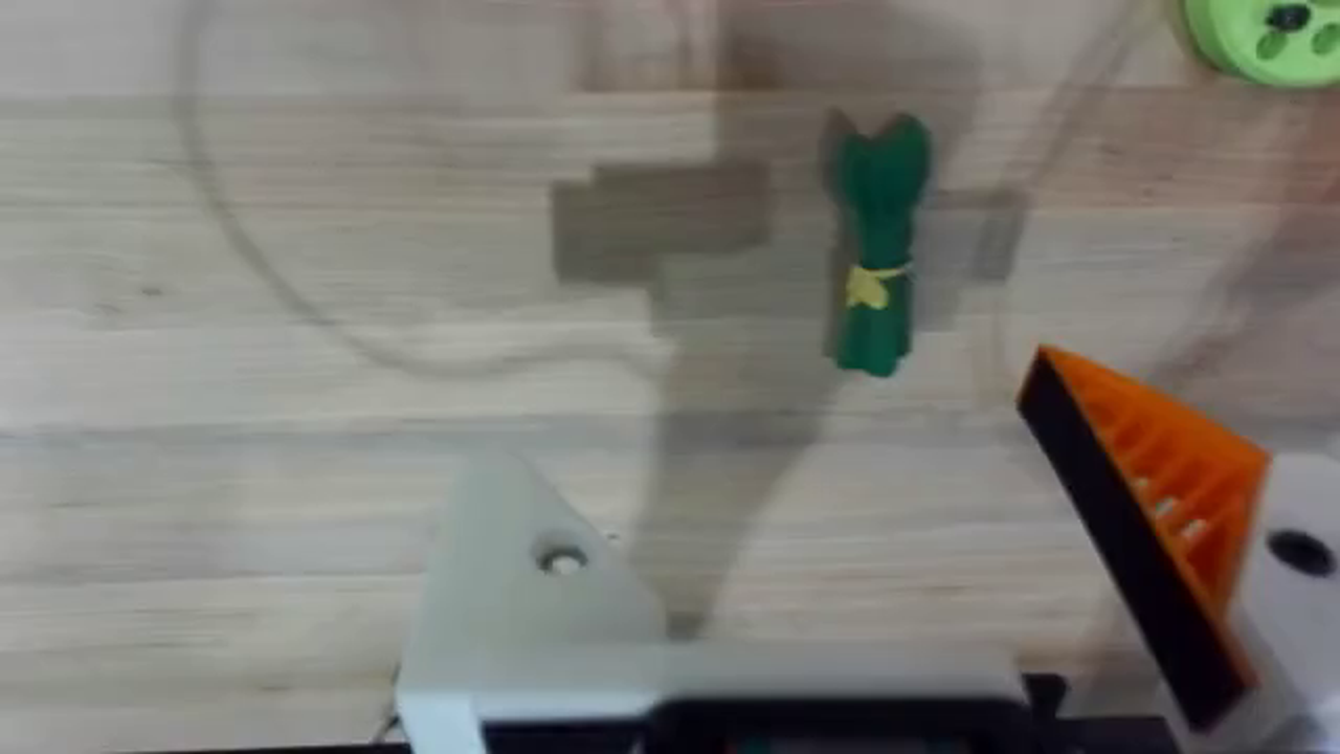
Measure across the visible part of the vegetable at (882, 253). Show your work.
Actual size ~ 9.2 cm
Edges: (882, 132), (882, 375)
Size in the image = 375 - 132 = 243 px
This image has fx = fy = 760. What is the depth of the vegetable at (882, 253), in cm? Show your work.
Distance from the camera = focal length * actual size / size in the image = 760 * 9.2 / 243 = 28.8 cm
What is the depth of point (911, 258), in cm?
31.0
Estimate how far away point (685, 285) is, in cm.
31.3
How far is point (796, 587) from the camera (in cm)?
37.1
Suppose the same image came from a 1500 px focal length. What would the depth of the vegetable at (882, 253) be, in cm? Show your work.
Distance from the camera = focal length * actual size / size in the image = 1500 * 9.2 / 243 = 56.8 cm
